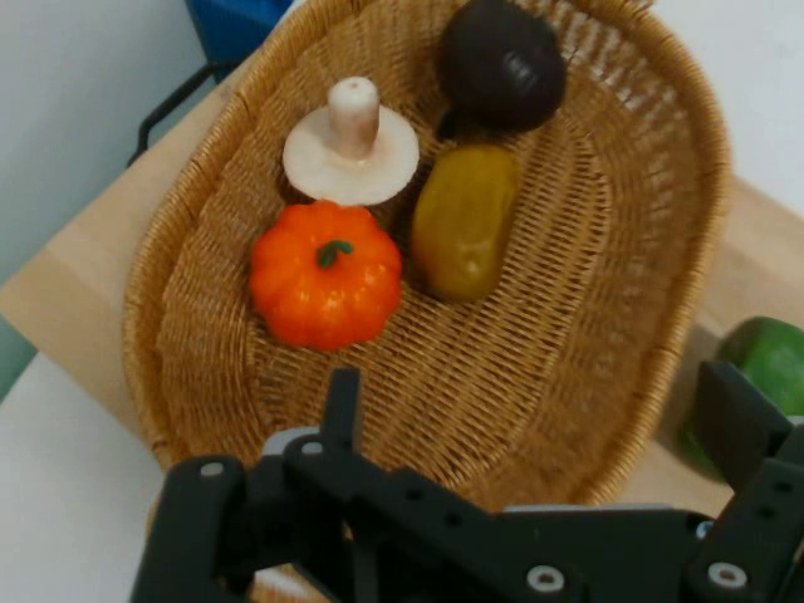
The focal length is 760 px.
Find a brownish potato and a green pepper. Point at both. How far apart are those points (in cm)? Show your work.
Brownish potato: pixel (464, 222), depth ≈ 40.9 cm
Green pepper: pixel (760, 358), depth ≈ 38.0 cm
Gap across the image ≈ 16.0 cm
Depth gap = 40.9 − 38.0 = 2.9 cm
Distance = √(gap across the image² + depth gap²) = √(16.0² + 2.9²) = 16.3 cm
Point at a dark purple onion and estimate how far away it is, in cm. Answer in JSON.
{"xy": [501, 64], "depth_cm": 42.2}
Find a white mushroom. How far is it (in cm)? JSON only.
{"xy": [349, 143], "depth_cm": 42.2}
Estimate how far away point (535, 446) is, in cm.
41.2
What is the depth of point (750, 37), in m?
0.533
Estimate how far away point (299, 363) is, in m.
0.431
